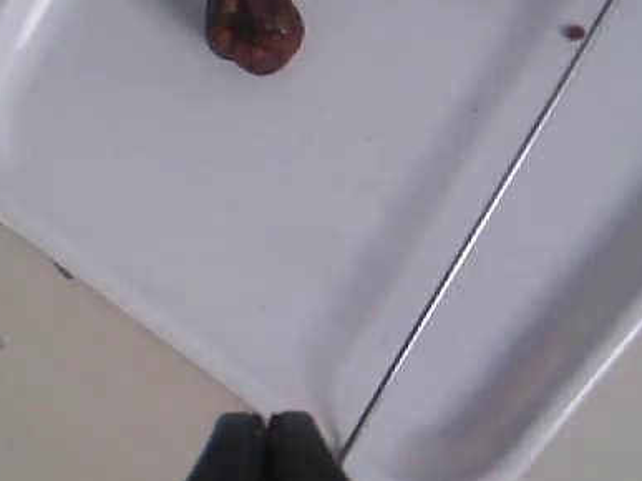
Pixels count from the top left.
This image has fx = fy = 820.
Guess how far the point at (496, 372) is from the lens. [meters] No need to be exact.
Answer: ~0.23 m
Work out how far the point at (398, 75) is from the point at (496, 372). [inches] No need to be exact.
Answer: ~3 in
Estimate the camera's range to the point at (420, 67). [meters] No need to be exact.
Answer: ~0.23 m
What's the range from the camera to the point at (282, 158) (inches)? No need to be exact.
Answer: ~9 in
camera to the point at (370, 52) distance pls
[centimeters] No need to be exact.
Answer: ~23 cm
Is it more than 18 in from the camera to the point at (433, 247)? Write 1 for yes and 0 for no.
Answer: 0
